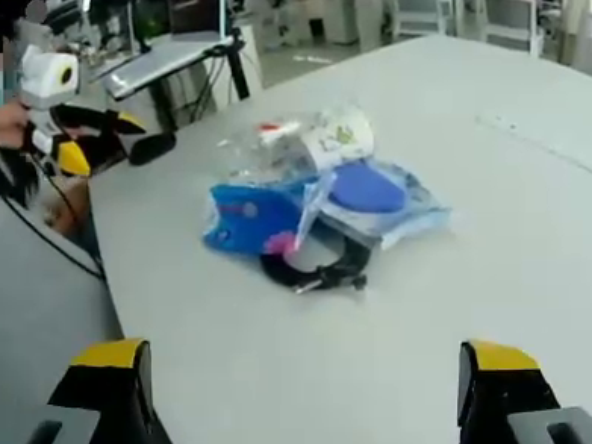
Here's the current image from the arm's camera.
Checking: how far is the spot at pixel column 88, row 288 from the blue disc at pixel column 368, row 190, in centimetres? 34.0 centimetres
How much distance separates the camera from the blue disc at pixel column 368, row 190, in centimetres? 34.0 centimetres
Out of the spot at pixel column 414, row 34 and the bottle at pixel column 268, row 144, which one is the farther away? the spot at pixel column 414, row 34
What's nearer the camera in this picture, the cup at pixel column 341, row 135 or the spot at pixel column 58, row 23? the cup at pixel column 341, row 135
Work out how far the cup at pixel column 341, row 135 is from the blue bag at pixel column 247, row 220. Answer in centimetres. 14.3 centimetres
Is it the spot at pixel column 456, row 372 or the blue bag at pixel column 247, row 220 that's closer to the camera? the spot at pixel column 456, row 372
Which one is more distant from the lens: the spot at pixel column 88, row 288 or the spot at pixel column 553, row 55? the spot at pixel column 553, row 55
